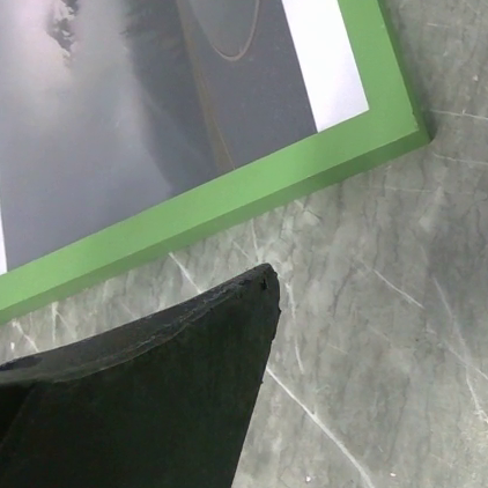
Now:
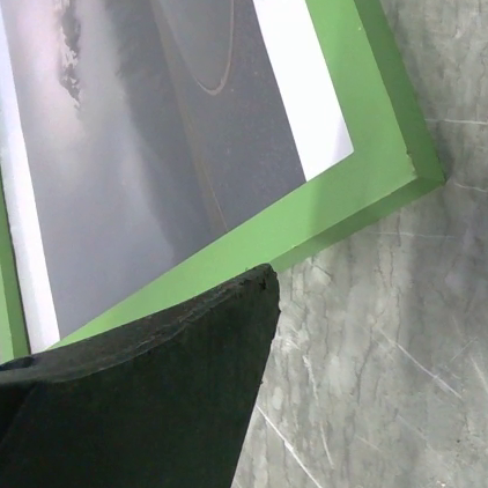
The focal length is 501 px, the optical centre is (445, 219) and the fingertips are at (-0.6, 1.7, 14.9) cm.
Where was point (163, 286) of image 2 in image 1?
[155, 216]
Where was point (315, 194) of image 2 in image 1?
[324, 141]
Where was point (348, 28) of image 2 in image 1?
[372, 23]
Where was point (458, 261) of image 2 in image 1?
[430, 209]
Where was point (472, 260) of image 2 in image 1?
[440, 208]
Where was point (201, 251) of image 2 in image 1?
[202, 186]
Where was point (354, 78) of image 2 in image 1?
[373, 57]
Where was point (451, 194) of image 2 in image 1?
[429, 161]
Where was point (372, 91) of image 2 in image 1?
[388, 68]
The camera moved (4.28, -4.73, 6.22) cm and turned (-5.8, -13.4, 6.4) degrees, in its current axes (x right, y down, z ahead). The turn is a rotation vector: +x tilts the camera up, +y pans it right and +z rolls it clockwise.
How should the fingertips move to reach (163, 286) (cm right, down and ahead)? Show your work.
Match in image 1: (155, 216)
Lens distortion: small
Without the rotation = (155, 216) rotated by (5.8, 13.4, -6.4) degrees = (293, 191)
Parallax in x = 293 - 163 = 130 px
Pixels from centre = 293 - 445 = -152 px
Depth = (focal length · move right - pixels from centre · move ahead) / parallax = (501 · 4.28 - (-152) · 6.22) / 130 = (2144.28 - (-945.44)) / 130 = 3089.72 / 130 = 23.8 cm
Right of the camera ≈ -13.6 cm
Down from the camera ≈ 3.2 cm
From the fingertips = (right, down, depth) - fingertips = (-13.6, 3.2, 23.8) - (-0.6, 1.7, 14.9) = (-13.0, 1.5, 8.9) cm
Between the fingers? no
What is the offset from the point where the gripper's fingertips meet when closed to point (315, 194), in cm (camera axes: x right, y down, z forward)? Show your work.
Match in image 1: (324, 141)
Lens distortion: small
Without the rotation = (324, 141) rotated by (5.8, 13.4, -6.4) degrees = (432, 99)
Parallax in x = 432 - 315 = 117 px
Pixels from centre = 432 - 445 = -13 px
Depth = (focal length · move right - pixels from centre · move ahead) / parallax = (501 · 4.28 - (-13) · 6.22) / 117 = (2144.28 - (-80.86)) / 117 = 2225.14 / 117 = 19.0 cm
Right of the camera = (x - centre x) · depth / focal length = (315 - 445) · 19.0 / 501 = -4.9 cm
Down from the camera = (y - centre y) · depth / focal length = (194 - 219) · 19.0 / 501 = -0.9 cm
From the fingertips = (right, down, depth) - fingertips = (-4.9, -0.9, 19.0) - (-0.6, 1.7, 14.9) = (-4.3, -2.6, 4.1) cm
Between the fingers? no
